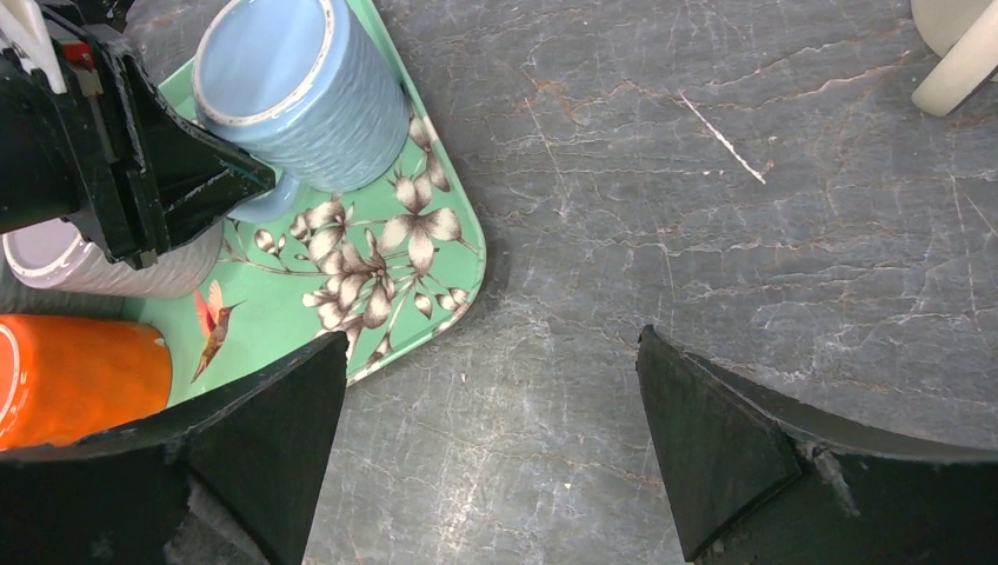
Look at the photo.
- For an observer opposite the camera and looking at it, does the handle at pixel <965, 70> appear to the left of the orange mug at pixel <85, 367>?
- yes
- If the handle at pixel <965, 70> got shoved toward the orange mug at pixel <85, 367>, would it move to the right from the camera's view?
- no
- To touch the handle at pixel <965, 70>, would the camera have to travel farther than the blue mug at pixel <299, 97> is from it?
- no
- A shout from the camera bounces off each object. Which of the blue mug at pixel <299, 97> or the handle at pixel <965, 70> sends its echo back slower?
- the blue mug
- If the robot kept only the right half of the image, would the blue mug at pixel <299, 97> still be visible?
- no
